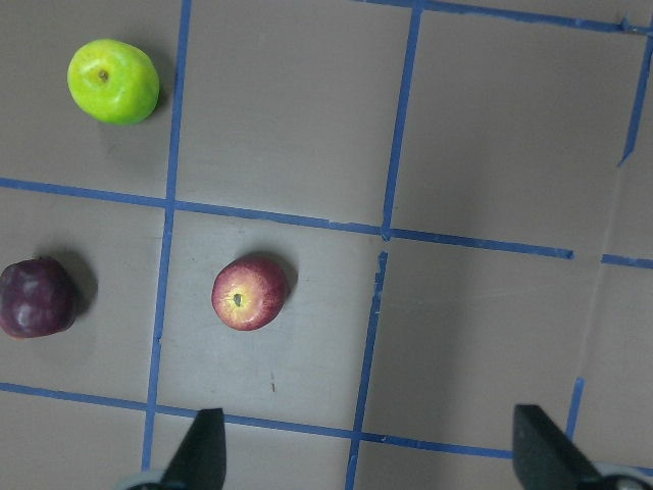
To reach the maroon apple near (36,298), which way would the red apple near (249,294) need to slide across the image, right or left?
a) left
b) right
a) left
To bring the green apple near (113,80) to the red apple near (249,294), is the motion to the right or to the left in the image?
a) right
b) left
a) right
Is the red apple near (249,294) narrow enough to fit in a gripper that opens to 0.2 m?
a) No
b) Yes
b) Yes
On screen, relative to the red apple near (249,294), is the green apple near (113,80) up or down?
a) down
b) up
b) up
To drag the maroon apple near (36,298) across to the green apple near (113,80), does it go up or down in the image?
a) down
b) up
b) up
